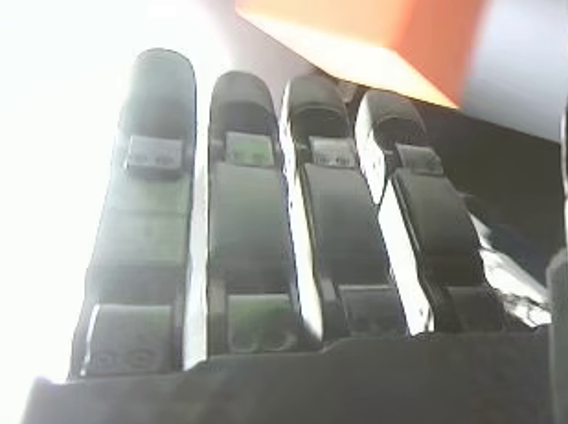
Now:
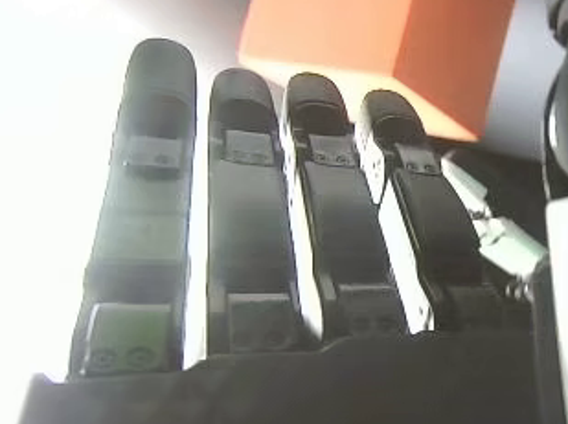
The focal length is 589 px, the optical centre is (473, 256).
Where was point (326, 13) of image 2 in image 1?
out of view
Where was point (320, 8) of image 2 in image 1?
out of view
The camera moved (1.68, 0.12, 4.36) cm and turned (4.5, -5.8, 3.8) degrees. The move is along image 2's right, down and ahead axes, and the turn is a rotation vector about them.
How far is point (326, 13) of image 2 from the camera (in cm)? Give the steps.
Same point in image 1: out of view, so can't triangulate
Depth ≈ 27.4 cm
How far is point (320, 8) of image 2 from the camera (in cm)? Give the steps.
Same point in image 1: out of view, so can't triangulate
Depth ≈ 27.5 cm
